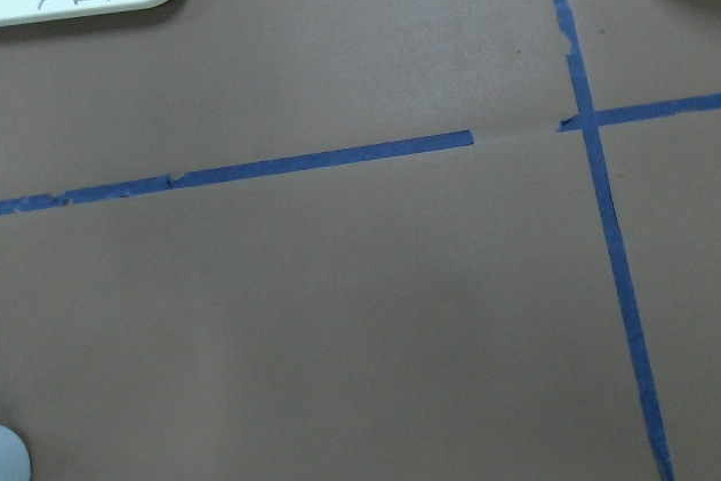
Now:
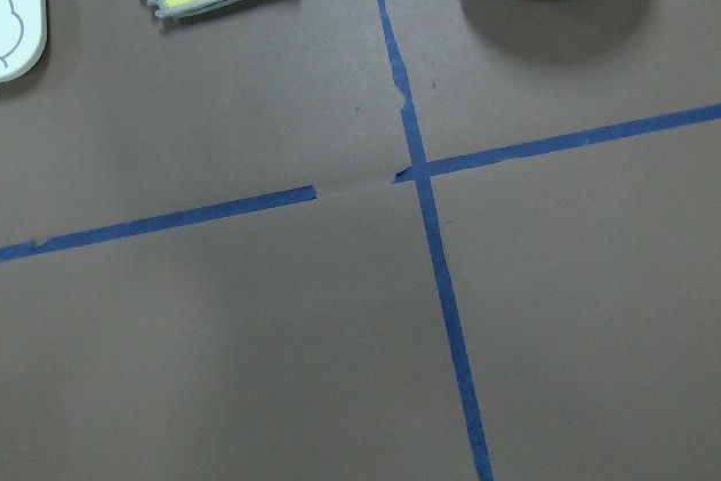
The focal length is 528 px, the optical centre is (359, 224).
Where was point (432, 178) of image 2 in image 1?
[601, 129]
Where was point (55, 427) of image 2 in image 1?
[185, 372]
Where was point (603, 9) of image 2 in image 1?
out of view
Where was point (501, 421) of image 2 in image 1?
[677, 393]
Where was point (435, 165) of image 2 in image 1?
[605, 114]
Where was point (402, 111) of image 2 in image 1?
[568, 57]
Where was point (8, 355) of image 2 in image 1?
[137, 293]
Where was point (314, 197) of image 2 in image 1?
[471, 142]
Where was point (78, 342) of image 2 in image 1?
[212, 282]
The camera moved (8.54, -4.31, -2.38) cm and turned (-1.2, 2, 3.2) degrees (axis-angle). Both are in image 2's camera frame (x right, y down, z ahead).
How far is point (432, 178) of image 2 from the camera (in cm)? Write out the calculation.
Same point in image 1: (601, 129)
Lens distortion: small
Corrected for the turn = (601, 129) rotated by (1.2, -2, -3.2) degrees = (574, 106)
Disparity in x = 574 - 432 = 142 px
Pixels from centre = 574 - 359 = 215 px
Depth = (focal length · move right - pixels from centre · move ahead) / disparity = (528 · 8.54 - 215 · (-2.38)) / 142 = (4509.12 - (-511.7)) / 142 = 5020.82 / 142 = 35.4 cm
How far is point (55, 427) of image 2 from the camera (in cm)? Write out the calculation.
Same point in image 1: (185, 372)
Lens distortion: small
Corrected for the turn = (185, 372) rotated by (1.2, -2, -3.2) degrees = (174, 372)
Disparity in x = 174 - 55 = 119 px
Pixels from centre = 174 - 359 = -185 px
Depth = (focal length · move right - pixels from centre · move ahead) / disparity = (528 · 8.54 - (-185) · (-2.38)) / 119 = (4509.12 - 440.3) / 119 = 4068.82 / 119 = 34.2 cm
